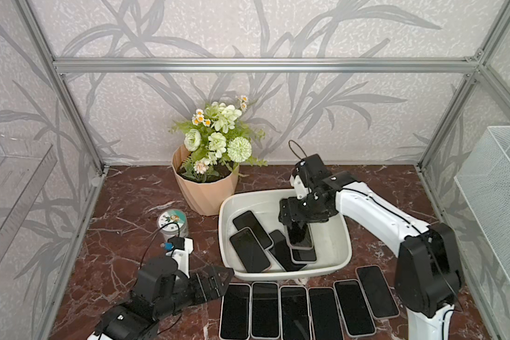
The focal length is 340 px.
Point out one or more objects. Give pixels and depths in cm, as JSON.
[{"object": "large phone grey case", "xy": [352, 303], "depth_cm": 89.6}, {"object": "phone with cream case", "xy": [295, 307], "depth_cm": 88.6}, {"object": "phone with pink case", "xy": [236, 301], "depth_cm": 90.1}, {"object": "phone pink case in box", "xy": [327, 330], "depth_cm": 85.4}, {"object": "dark phone back of box", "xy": [247, 219], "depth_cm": 107.3}, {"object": "large phone pink case", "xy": [252, 258], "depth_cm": 96.6}]
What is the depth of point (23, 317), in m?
0.87
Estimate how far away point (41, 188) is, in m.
0.75
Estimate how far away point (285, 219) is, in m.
0.87
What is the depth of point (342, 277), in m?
0.95
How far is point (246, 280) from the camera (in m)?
0.94
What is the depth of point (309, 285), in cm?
94.0
